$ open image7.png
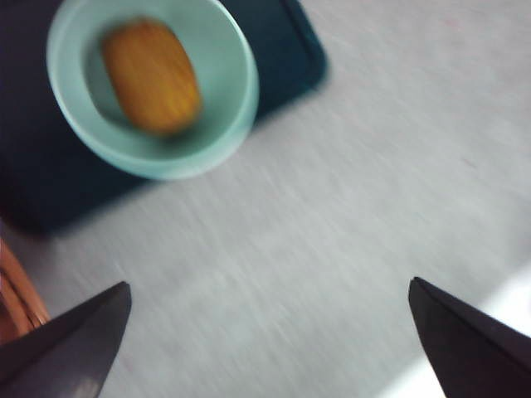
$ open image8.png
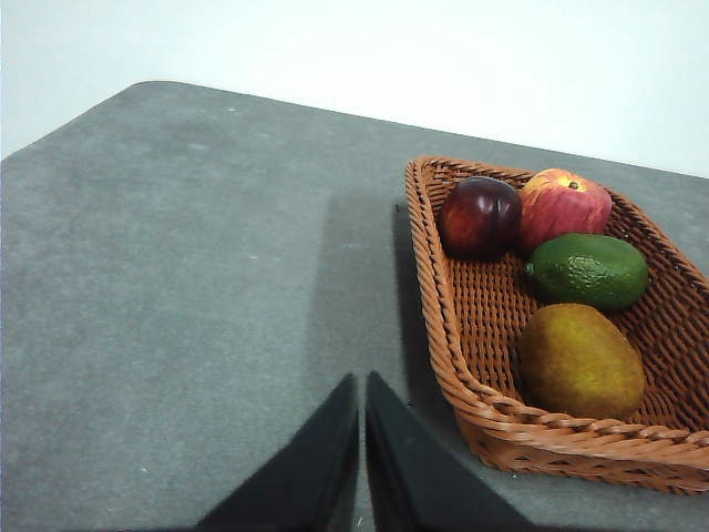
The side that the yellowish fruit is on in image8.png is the right.
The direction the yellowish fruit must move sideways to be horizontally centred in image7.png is right.
